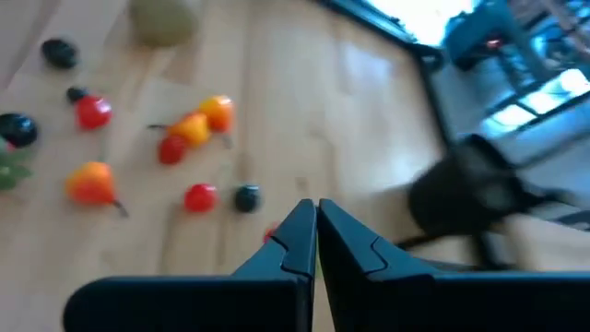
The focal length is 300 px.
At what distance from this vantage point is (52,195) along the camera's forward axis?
0.675 ft

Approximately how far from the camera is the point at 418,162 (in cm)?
44.3

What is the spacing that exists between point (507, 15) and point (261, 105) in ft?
11.705

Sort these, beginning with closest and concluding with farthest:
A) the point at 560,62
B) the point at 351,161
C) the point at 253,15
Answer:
the point at 351,161, the point at 253,15, the point at 560,62

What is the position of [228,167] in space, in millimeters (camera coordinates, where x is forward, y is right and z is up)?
(284, -61, -3)

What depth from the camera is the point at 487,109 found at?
2.990m

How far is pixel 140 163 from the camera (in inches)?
9.68

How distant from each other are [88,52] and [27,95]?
67 mm

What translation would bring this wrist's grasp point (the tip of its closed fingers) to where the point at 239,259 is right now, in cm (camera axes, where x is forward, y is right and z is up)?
(13.9, -5.5, -6.1)

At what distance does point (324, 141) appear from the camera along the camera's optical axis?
366 mm

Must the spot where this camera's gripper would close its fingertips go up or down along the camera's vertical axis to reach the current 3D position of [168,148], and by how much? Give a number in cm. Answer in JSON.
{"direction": "up", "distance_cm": 3.1}

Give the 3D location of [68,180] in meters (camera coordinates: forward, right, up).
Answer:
(0.198, -0.149, -0.011)

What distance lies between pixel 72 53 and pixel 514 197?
0.453m

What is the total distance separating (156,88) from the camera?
286 mm

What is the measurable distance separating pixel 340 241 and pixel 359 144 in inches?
13.16

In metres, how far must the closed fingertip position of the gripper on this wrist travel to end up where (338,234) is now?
0.033

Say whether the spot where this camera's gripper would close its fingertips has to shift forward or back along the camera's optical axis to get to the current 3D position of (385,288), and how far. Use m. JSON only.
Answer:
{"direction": "back", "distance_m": 0.061}

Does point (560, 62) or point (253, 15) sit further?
point (560, 62)

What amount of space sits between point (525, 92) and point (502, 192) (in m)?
3.263

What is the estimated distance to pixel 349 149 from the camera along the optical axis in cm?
38.1

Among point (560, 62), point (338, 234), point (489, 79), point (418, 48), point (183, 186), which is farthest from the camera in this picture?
point (489, 79)

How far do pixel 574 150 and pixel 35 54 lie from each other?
456.7cm

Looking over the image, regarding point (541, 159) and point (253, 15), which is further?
point (541, 159)

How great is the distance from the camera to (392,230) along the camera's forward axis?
35.1cm

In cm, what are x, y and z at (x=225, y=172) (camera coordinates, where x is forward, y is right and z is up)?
(28.0, -6.3, -0.8)

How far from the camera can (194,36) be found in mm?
343

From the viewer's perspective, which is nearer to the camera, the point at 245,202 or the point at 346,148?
the point at 245,202
